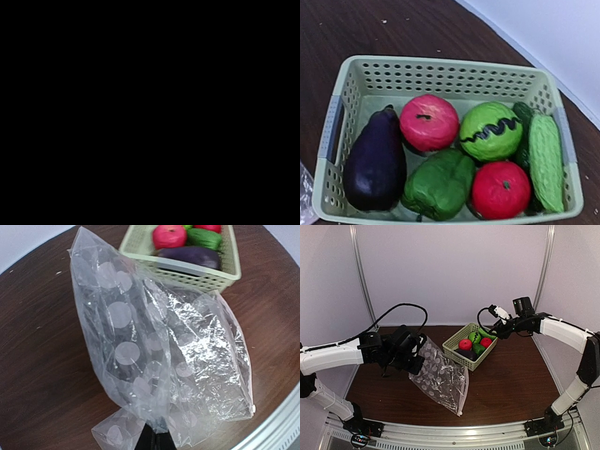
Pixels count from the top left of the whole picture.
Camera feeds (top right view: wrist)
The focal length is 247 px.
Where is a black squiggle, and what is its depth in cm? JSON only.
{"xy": [490, 130], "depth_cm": 28.2}
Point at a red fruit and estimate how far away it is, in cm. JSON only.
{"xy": [429, 121], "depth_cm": 29.0}
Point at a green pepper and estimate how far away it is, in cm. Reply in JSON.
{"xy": [440, 182], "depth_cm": 25.1}
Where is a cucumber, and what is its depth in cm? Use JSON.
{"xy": [545, 150], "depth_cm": 28.1}
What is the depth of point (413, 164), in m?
0.327
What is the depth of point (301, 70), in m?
0.369
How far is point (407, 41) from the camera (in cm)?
43.7
